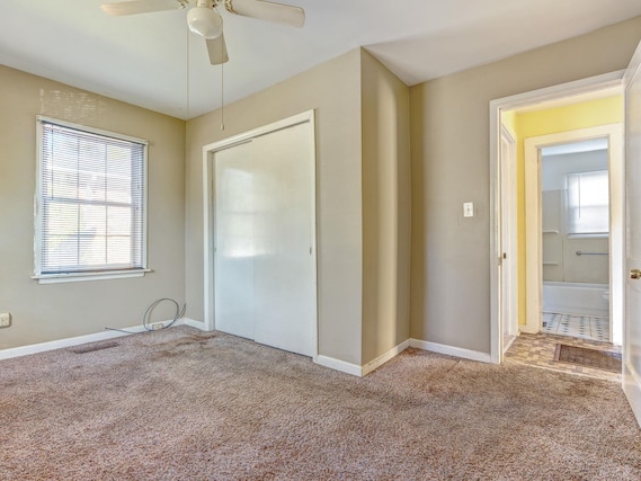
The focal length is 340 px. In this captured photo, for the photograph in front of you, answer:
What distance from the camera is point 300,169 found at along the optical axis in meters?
3.02

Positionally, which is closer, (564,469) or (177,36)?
(564,469)

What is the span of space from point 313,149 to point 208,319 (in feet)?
7.91

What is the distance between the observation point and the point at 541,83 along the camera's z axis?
2560 mm

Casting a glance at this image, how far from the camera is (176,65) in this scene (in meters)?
2.94

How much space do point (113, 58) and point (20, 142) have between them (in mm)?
1188

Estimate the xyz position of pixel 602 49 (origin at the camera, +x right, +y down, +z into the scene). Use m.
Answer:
(1.98, -1.35, 2.32)

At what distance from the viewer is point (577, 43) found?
2.41m

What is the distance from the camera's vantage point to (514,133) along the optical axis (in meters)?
3.60

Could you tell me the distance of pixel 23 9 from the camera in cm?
225

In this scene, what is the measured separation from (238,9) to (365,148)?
125cm

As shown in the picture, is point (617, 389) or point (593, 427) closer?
point (593, 427)

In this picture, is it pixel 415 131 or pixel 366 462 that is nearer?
pixel 366 462

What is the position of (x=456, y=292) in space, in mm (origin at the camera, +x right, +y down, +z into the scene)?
(1213, 460, 2966)

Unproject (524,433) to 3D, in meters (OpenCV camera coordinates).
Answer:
(1.08, 1.02, 1.76)

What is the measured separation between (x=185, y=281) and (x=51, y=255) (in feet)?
4.60

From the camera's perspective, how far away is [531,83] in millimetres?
2605

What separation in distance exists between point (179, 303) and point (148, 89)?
2.46m

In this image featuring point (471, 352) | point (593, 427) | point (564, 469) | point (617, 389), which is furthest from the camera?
point (471, 352)

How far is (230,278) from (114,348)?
4.17 ft

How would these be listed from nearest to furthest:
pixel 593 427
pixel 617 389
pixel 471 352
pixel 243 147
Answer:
pixel 593 427 → pixel 617 389 → pixel 471 352 → pixel 243 147

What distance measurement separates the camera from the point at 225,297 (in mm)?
3899

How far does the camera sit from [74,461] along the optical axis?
5.24 ft
